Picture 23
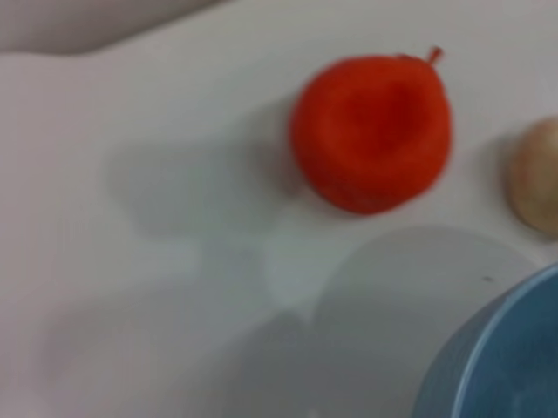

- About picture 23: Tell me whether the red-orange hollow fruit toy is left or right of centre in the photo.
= right
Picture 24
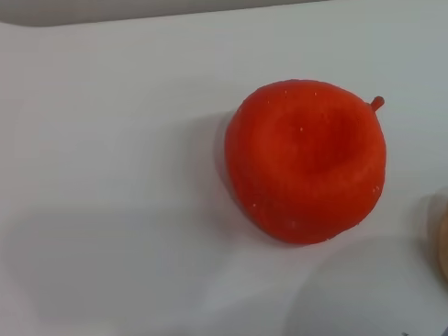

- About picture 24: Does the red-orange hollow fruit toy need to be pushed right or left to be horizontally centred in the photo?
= left
